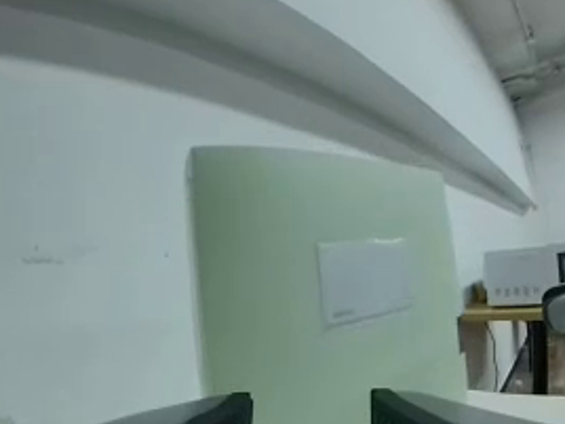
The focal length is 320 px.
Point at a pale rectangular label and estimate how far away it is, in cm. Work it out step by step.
Position in the image: (365, 281)
Edges: (362, 241), (368, 318)
Apparent size = sqrt((368 - 362)^2 + (318 - 241)^2) = 77 px
Actual size ≈ 5.7 cm
Distance from the camera = focal length * actual size / apparent size = 320 * 5.7 / 77 = 23.7 cm
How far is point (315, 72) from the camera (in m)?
0.758
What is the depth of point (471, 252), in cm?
159.3
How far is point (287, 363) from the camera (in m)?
0.190
